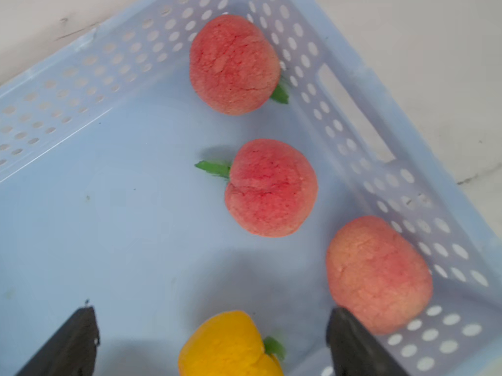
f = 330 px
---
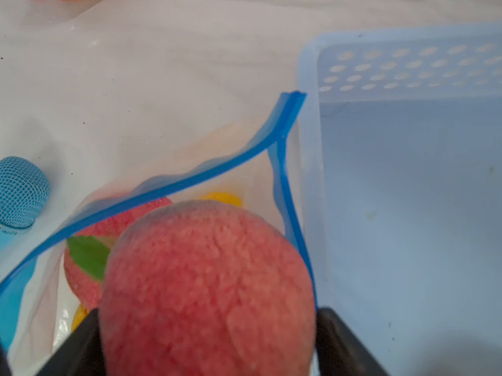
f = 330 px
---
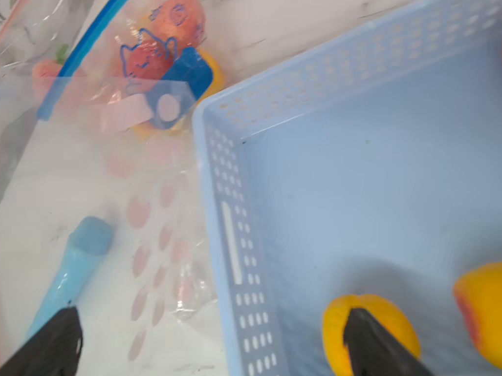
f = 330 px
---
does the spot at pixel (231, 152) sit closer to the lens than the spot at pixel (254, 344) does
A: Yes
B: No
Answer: B
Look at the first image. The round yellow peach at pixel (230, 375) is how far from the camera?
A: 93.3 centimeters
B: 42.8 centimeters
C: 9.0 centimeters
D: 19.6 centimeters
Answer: D
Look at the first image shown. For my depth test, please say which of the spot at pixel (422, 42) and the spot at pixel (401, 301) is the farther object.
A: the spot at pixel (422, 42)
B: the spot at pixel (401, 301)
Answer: A
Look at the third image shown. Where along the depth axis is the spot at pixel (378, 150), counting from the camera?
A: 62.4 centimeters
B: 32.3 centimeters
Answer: B
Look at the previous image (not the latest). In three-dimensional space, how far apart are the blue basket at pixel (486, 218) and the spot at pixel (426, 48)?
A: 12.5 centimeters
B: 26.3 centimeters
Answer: A
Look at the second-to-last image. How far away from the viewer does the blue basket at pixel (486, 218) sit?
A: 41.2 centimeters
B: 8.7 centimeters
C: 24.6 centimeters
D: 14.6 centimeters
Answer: C
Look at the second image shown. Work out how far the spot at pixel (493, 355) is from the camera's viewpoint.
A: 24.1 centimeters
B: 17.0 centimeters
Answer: A
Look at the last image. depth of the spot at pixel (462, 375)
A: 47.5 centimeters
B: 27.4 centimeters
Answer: B
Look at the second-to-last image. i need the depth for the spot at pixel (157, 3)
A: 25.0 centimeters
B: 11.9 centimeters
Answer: A
